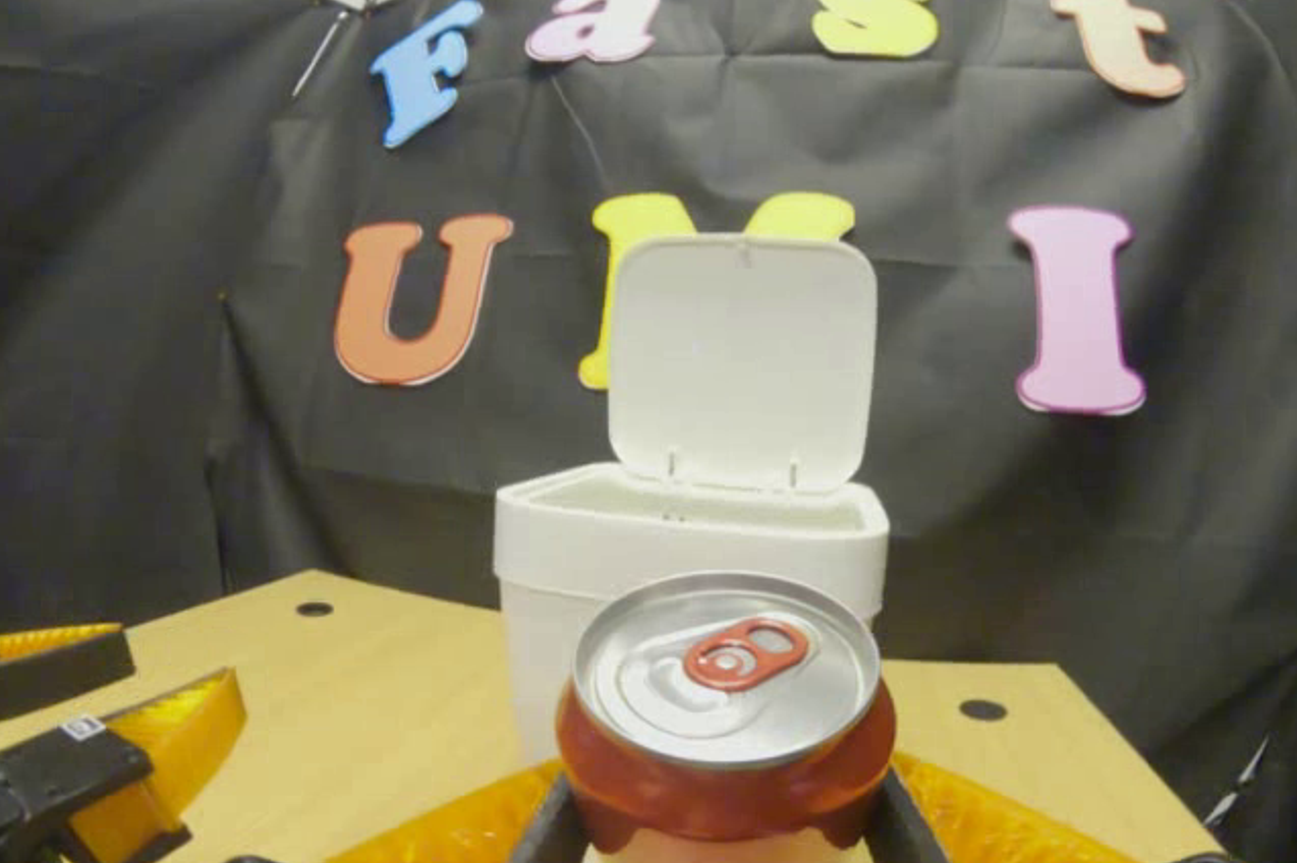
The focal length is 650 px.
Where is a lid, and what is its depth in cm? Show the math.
Location: (748, 308)
Opposite edges: (610, 352), (870, 371)
Span in the image = sqrt((870 - 610)^2 + (371 - 352)^2) = 261 px
True span ≈ 18.9 cm
Distance from the camera = focal length * true span / span in the image = 650 * 18.9 / 261 = 47.1 cm
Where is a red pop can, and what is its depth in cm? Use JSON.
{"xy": [729, 715], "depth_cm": 10.5}
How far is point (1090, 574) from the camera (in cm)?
73.5
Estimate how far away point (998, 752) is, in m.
0.549
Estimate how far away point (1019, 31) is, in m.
0.682
